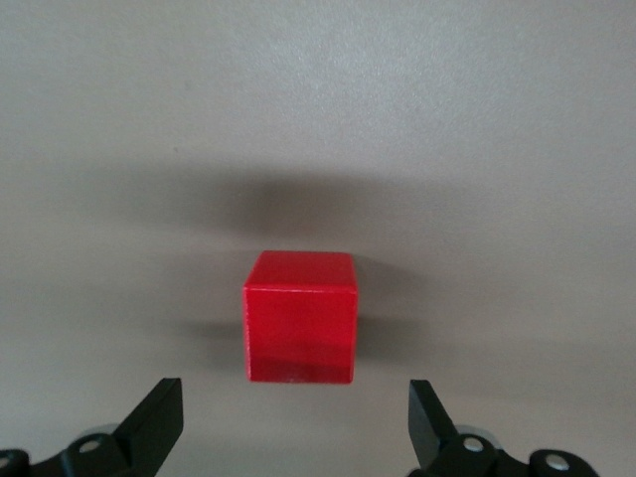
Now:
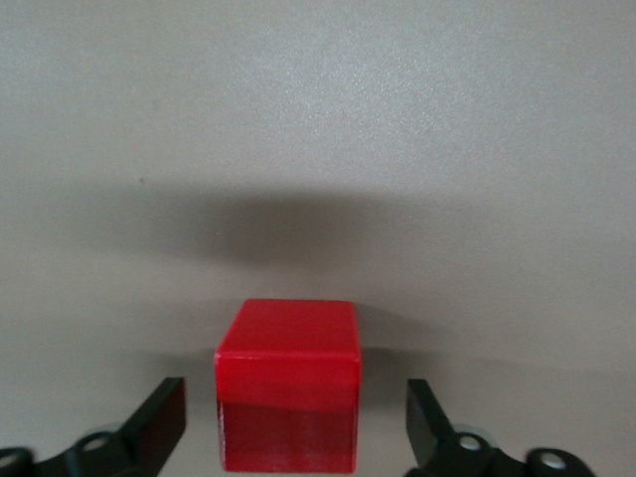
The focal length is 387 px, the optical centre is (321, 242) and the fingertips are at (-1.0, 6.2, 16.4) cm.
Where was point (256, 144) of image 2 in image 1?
[273, 119]
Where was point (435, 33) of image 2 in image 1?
[424, 25]
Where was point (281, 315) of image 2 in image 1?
[294, 262]
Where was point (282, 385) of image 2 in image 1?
[297, 311]
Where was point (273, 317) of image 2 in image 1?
[288, 263]
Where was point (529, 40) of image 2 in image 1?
[503, 33]
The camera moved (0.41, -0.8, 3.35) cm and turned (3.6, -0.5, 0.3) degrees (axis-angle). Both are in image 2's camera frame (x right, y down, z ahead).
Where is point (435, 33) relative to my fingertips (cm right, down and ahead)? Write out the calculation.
Same point in image 1: (424, 25)
Lens distortion: small
Without the rotation = (424, 25) rotated by (-3.6, 0.5, -0.3) degrees = (423, 55)
Shift in y = 55 − 33 = 22 px
Pixels from centre = 55 − 242 = -187 px
Depth = (focal length × move down − pixels from centre × move ahead) / shift = (387 × (-0.8) − (-187) × 3.35) / 22 = (-309.6 − (-626.45)) / 22 = 316.85 / 22 = 14.4 cm
Right of the camera = (x − centre x) × depth / focal length = (435 − 321) × 14.4 / 387 = 4.2 cm
Down from the camera = (y − centre y) × depth / focal length = (33 − 242) × 14.4 / 387 = -7.8 cm
Offset = (right, down, depth) − fingertips = (4.2, -7.8, 14.4) − (-1.0, 6.2, 16.4) = (5.2, -14.0, -2.0) cm
Between the fingers? no
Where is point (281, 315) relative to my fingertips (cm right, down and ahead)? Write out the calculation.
Same point in image 1: (294, 262)
Lens distortion: small
Without the rotation = (294, 262) rotated by (-3.6, 0.5, -0.3) degrees = (297, 287)
Shift in y = 287 − 315 = -28 px
Pixels from centre = 287 − 242 = 45 px
Depth = (focal length × move down − pixels from centre × move ahead) / shift = (387 × (-0.8) − 45 × 3.35) / (-28) = (-309.6 − 150.75) / (-28) = -460.35 / (-28) = 16.4 cm
Right of the camera = (x − centre x) × depth / focal length = (281 − 321) × 16.4 / 387 = -1.7 cm
Down from the camera = (y − centre y) × depth / focal length = (315 − 242) × 16.4 / 387 = 3.1 cm
Offset = (right, down, depth) − fingertips = (-1.7, 3.1, 16.4) − (-1.0, 6.2, 16.4) = (-0.7, -3.1, 0.0) cm
Between the fingers? no
